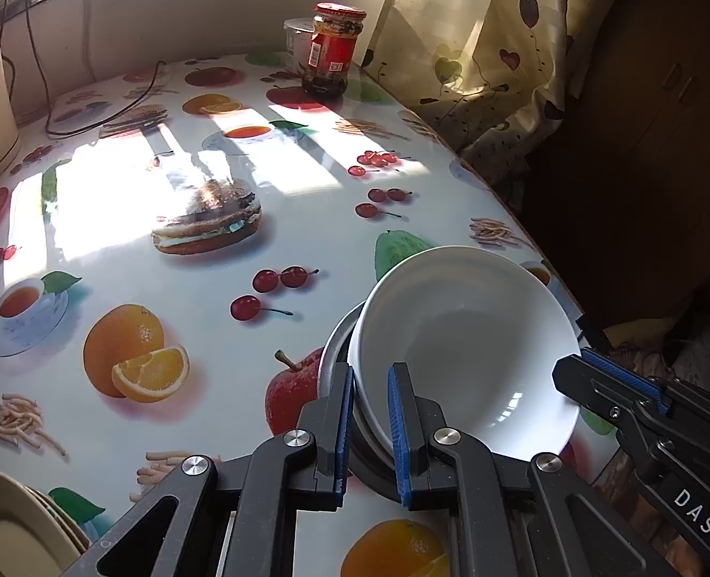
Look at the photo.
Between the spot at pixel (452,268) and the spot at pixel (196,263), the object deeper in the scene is the spot at pixel (196,263).
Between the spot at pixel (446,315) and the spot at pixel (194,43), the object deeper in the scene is the spot at pixel (194,43).
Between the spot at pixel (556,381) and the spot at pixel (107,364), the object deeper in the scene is the spot at pixel (107,364).
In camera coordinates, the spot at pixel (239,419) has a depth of 0.175 meters.
